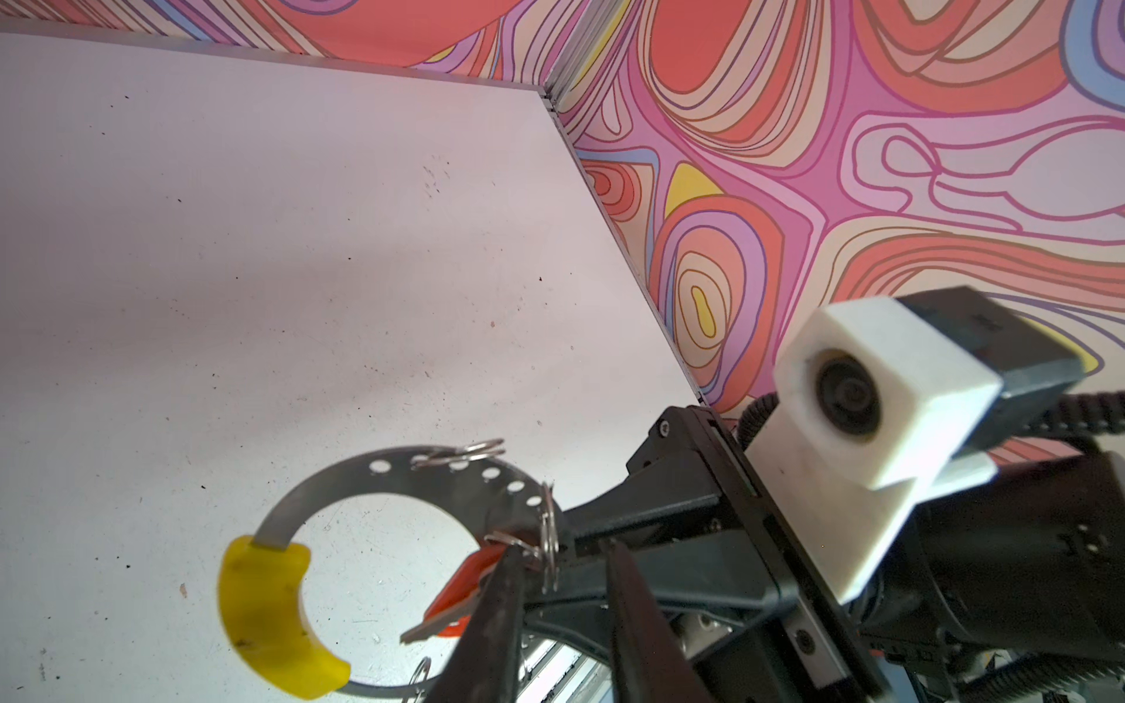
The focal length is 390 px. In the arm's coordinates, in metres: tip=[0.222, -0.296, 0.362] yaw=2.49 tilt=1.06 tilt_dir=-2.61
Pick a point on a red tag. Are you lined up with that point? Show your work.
Red tag: pixel (464, 584)
Spot straight below the gripper: (534, 572)
Error right in the image ≈ -0.013 m
Error up in the image ≈ -0.003 m
Image right, in the arm's axes = (cos(yaw), sin(yaw)) = (cos(2.49), sin(2.49)) = (-0.795, 0.606)
Image up, in the arm's axes = (-sin(yaw), cos(yaw)) = (-0.606, -0.795)
Move = error right * image right + error up * image up = -0.013 * (-0.795, 0.606) + (-0.003) * (-0.606, -0.795) = (0.012, -0.005) m
New position = tip + move = (0.222, -0.296) + (0.012, -0.005) = (0.234, -0.301) m
Length of the move = sqrt(0.012^2 + (-0.005)^2) = 0.013 m
Lined up (within 0.02 m)? 0.013 < 0.02, so yes
